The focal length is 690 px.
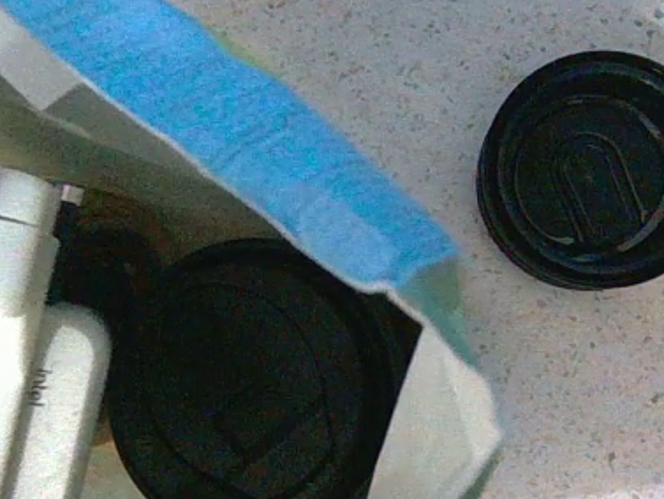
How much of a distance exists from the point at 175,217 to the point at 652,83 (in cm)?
19.4

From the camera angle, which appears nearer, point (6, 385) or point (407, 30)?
point (6, 385)

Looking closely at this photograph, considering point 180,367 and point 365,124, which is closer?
point 180,367

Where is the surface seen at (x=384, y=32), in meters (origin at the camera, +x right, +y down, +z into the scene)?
(0.024, -0.098, 0.320)

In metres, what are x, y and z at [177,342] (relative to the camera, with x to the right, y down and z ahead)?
(-0.044, 0.027, 0.195)

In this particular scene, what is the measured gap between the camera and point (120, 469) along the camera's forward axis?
26.8 centimetres

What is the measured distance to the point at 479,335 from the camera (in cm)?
30.1

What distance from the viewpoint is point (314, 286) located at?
191mm

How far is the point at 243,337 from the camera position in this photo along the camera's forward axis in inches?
7.53

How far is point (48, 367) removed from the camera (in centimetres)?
10.0

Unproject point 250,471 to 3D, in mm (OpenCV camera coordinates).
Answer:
(-22, 61, 186)

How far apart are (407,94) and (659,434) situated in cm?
18.5

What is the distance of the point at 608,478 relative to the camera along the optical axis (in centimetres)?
28.7

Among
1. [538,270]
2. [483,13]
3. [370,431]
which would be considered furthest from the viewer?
[483,13]

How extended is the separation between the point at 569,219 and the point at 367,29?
0.417 feet

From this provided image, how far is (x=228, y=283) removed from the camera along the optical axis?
0.194 metres

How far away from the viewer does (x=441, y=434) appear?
0.189ft

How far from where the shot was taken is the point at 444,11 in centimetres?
31.6

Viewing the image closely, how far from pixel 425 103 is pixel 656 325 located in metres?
0.140

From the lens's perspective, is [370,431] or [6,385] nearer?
[6,385]

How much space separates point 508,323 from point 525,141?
0.258ft

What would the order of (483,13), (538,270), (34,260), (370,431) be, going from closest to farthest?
(34,260)
(370,431)
(538,270)
(483,13)
